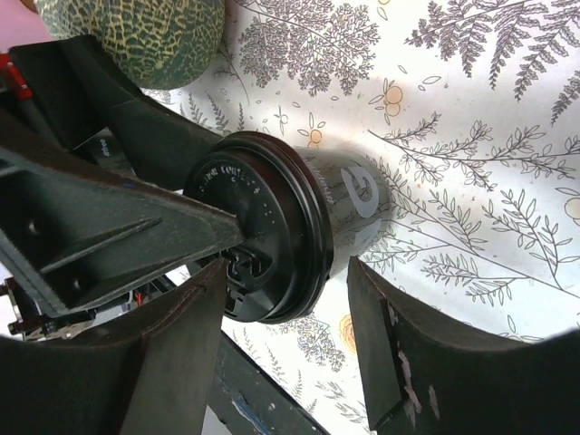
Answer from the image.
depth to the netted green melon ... 217 millimeters
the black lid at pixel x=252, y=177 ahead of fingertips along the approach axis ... 26 millimeters
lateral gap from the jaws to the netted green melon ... left by 78 millimeters
